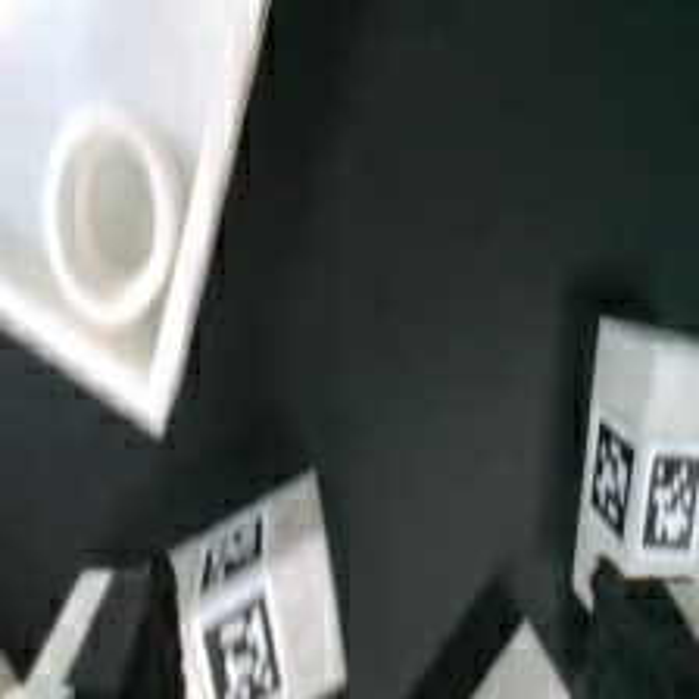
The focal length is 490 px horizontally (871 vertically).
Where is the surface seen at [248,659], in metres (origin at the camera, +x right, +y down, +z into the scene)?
(-0.033, 0.055, 0.154)

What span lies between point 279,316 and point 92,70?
7.2 centimetres

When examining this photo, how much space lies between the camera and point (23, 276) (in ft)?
0.472

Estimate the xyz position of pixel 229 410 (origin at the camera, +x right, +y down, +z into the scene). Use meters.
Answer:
(-0.044, 0.013, 0.174)

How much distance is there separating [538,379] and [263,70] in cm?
12.2

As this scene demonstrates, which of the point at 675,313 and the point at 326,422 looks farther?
the point at 675,313

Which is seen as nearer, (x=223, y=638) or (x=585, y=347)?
(x=223, y=638)

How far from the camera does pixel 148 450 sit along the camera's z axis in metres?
0.170

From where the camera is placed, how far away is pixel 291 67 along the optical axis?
165mm

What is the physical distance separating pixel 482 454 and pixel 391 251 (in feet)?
0.193

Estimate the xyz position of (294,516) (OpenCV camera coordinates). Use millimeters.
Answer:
(-20, 32, 164)

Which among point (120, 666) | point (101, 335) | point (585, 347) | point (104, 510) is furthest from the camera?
point (585, 347)

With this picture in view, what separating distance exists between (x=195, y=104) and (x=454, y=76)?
0.089 metres

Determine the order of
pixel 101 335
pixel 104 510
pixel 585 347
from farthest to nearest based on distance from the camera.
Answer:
pixel 585 347
pixel 104 510
pixel 101 335

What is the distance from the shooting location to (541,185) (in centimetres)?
18.6

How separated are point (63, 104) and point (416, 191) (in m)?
0.115

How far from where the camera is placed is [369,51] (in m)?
0.169

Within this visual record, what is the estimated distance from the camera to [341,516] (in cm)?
18.6

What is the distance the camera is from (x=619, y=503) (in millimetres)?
182

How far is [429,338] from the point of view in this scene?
184 millimetres

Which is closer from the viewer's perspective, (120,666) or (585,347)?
(120,666)

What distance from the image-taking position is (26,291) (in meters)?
0.134

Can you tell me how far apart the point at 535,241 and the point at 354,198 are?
7.1 centimetres
